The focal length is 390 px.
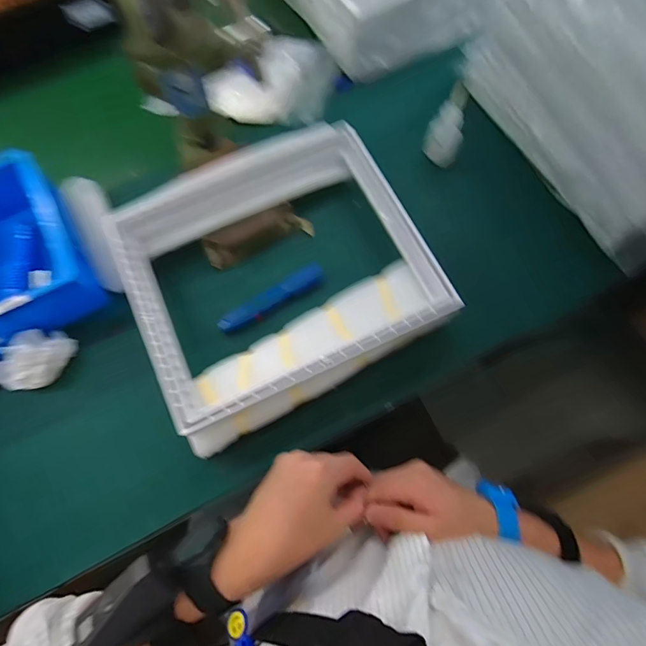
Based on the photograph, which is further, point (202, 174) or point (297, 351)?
point (202, 174)

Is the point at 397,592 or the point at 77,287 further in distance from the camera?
the point at 77,287

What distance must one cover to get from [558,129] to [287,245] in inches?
13.97

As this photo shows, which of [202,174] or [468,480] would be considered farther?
[468,480]

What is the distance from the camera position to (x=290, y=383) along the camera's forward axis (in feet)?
1.342

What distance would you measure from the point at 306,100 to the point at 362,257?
0.259m

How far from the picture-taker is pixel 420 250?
0.445 m

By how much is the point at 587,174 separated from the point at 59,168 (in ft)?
2.650

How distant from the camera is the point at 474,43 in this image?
0.513 m

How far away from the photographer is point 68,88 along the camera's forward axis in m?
0.651

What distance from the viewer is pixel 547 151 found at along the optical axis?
1.626 feet

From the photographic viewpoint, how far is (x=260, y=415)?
17.03 inches

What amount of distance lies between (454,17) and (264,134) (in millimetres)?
301

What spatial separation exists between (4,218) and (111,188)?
0.293m

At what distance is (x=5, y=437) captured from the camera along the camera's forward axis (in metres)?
0.453

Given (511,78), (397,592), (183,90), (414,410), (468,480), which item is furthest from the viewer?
(414,410)

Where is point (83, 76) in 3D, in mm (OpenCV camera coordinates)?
(-400, -412, 656)

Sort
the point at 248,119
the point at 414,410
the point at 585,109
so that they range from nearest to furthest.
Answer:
the point at 585,109
the point at 248,119
the point at 414,410

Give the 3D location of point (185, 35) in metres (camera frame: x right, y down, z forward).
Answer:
(-0.112, -0.234, 0.320)

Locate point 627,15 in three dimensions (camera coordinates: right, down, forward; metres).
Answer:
(0.261, -0.263, 0.336)

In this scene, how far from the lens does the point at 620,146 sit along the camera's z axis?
396 millimetres

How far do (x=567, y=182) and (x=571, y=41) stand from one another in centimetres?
15.9

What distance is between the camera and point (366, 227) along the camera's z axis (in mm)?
500
